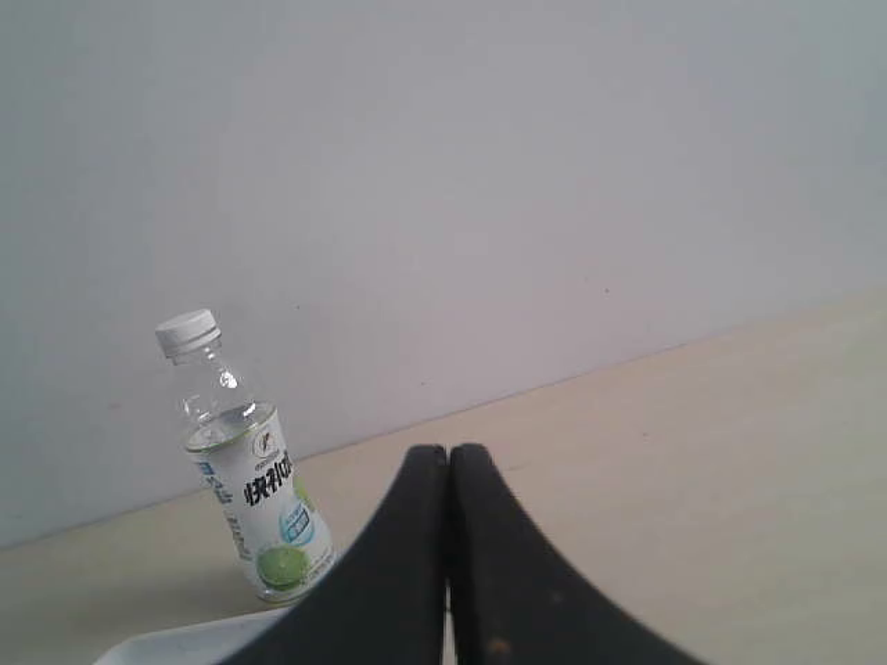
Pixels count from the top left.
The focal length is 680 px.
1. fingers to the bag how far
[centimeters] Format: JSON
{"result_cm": null}
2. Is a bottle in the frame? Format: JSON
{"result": true}
